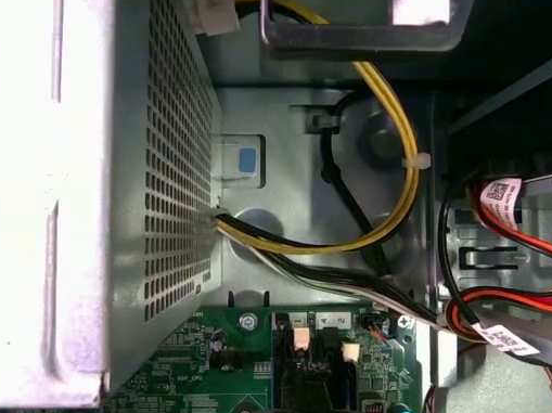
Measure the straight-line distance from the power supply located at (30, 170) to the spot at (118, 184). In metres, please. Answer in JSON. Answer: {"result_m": 0.012}
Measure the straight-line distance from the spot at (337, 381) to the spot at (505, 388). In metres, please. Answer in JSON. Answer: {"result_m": 0.098}
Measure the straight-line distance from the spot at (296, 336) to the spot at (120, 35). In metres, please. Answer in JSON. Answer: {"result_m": 0.154}
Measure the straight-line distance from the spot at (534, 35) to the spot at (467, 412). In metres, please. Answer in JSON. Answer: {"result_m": 0.176}
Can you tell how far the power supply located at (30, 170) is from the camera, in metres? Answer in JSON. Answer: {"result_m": 0.060}
